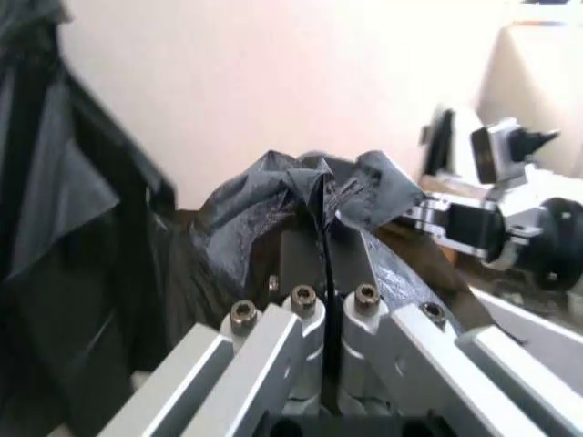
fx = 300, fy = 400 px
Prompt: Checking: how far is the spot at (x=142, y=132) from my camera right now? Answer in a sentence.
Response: It's roughly 39.1 centimetres from the lens.

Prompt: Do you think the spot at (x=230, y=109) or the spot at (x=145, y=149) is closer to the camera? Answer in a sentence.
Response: The spot at (x=145, y=149) is closest.

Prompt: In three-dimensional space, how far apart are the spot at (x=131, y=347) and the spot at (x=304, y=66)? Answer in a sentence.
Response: My estimate is 51.8 centimetres.

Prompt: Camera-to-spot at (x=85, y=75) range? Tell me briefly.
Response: Close to 32.6 centimetres.

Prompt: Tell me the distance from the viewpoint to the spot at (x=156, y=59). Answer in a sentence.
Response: It's 38.3 centimetres away.

